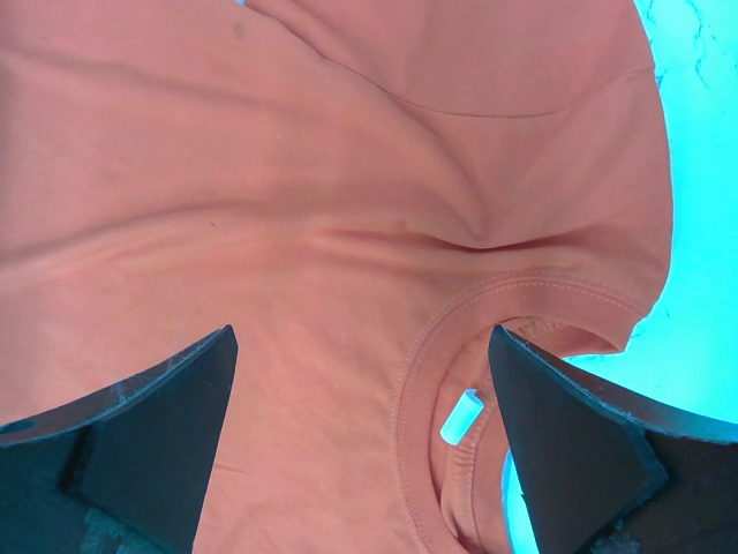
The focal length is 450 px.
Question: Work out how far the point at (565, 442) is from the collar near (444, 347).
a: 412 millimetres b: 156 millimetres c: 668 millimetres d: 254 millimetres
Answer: b: 156 millimetres

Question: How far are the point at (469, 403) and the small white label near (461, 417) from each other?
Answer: 8 millimetres

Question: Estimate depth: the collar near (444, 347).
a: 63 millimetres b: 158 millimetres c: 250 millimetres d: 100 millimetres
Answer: c: 250 millimetres

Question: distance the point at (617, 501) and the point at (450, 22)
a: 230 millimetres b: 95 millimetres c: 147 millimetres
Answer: a: 230 millimetres

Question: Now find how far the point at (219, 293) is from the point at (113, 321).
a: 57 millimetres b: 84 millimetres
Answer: b: 84 millimetres

